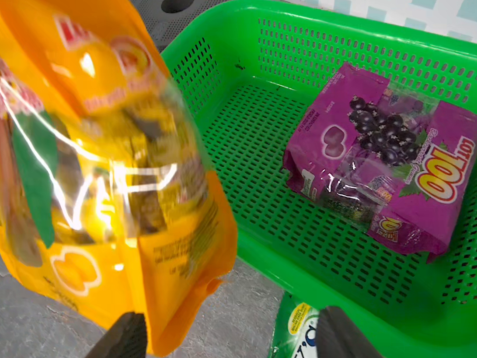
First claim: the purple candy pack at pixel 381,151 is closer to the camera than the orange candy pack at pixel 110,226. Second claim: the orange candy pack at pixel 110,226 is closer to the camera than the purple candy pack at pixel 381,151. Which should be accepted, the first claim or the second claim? the second claim
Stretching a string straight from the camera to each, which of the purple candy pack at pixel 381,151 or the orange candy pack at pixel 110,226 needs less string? the orange candy pack
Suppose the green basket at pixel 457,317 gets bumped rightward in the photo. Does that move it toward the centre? no
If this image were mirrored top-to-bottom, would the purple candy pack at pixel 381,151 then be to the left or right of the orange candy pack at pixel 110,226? right
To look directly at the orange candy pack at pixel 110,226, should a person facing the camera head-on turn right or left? right
